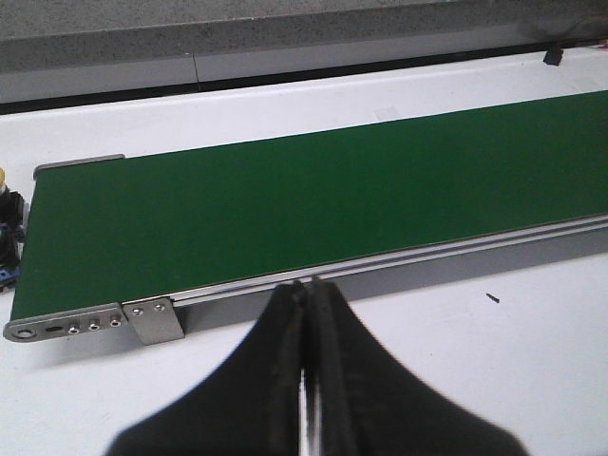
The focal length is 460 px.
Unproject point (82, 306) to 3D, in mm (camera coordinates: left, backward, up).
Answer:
(158, -334, -71)

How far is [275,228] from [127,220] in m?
0.12

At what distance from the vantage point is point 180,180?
41.3 cm

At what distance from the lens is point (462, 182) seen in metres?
0.41

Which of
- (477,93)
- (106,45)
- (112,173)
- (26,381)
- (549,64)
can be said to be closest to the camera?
(26,381)

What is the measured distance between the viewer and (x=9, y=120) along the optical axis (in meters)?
0.56

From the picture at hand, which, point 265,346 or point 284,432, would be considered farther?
point 265,346

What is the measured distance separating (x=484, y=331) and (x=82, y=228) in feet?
1.13

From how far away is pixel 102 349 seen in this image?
0.39 meters

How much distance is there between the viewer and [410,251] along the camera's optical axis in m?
0.37

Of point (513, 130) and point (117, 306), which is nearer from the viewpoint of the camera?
point (117, 306)

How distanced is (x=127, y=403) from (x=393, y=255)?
0.23 metres

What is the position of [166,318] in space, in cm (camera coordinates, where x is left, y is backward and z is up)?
(10.7, -36.2, -8.6)

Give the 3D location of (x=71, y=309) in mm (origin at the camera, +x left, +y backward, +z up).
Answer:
(165, -332, -72)

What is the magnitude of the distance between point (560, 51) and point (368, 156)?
396 millimetres

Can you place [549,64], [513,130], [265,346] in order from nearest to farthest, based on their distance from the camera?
[265,346] < [513,130] < [549,64]

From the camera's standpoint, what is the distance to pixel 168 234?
14.79 inches

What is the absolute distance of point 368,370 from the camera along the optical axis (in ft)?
0.25

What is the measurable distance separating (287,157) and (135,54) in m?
0.24

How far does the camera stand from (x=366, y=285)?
0.43 metres

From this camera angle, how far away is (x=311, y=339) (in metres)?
0.10

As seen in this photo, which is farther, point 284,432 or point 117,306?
point 117,306

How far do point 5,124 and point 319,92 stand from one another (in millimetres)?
379
